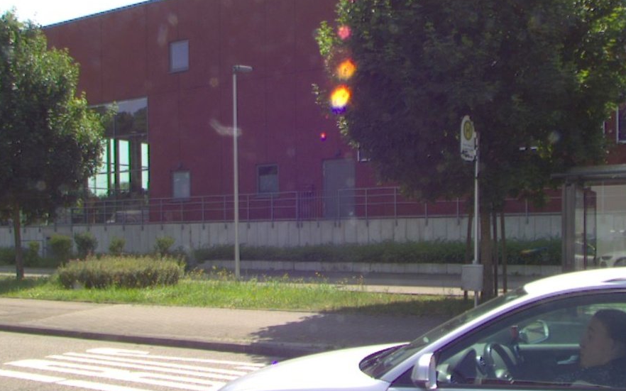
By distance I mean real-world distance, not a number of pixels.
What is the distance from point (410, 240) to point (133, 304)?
12.0 metres

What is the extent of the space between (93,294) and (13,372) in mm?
8431

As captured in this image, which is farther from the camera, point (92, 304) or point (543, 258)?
point (543, 258)

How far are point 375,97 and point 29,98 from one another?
1248cm

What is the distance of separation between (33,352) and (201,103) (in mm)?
22707

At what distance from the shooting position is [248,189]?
3058 cm

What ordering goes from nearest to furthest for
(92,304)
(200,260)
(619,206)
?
1. (92,304)
2. (619,206)
3. (200,260)

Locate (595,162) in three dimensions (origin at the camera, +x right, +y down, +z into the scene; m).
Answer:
(4.92, -0.53, 12.38)

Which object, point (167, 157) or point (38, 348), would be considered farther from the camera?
point (167, 157)

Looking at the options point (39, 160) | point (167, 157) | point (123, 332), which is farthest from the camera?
point (167, 157)

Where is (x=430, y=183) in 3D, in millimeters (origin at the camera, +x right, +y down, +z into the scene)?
(2399, -231, 14405)

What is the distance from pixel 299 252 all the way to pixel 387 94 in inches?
564

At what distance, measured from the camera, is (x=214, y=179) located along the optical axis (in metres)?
31.5

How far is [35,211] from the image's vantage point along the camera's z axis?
21946 mm

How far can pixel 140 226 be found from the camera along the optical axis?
3141 cm

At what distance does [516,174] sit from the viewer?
1252cm

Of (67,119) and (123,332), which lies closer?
(123,332)

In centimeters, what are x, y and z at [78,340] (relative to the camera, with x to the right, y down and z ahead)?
(-402, 239, 1167)

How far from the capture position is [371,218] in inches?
1011

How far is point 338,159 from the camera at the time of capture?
93.4 ft

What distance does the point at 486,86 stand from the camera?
11995 millimetres

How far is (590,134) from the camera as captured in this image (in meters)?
12.7

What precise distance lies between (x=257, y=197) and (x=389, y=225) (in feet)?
23.8
